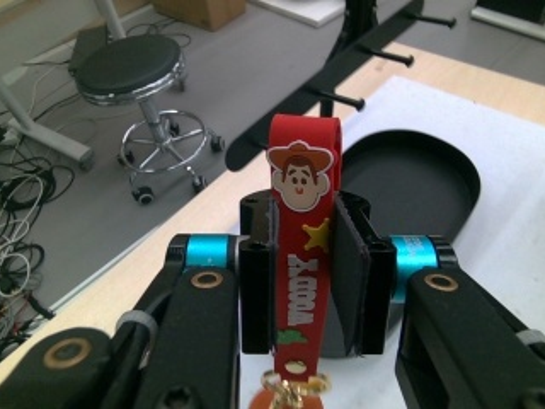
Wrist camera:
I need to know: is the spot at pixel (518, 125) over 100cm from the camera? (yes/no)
No
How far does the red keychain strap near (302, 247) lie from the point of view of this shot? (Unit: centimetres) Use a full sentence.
The red keychain strap near (302, 247) appears at a camera distance of 9.5cm.
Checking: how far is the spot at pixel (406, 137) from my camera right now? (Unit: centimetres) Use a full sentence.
The depth of the spot at pixel (406, 137) is 46.2cm.
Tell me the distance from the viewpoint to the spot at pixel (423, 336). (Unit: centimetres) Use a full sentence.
From the viewpoint of this photo, the spot at pixel (423, 336) is 6.6cm away.
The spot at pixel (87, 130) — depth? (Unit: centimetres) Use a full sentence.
The spot at pixel (87, 130) is at a depth of 159.8cm.
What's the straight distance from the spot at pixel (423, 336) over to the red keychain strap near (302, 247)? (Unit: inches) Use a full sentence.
The direct distance between the spot at pixel (423, 336) and the red keychain strap near (302, 247) works out to 1.5in.
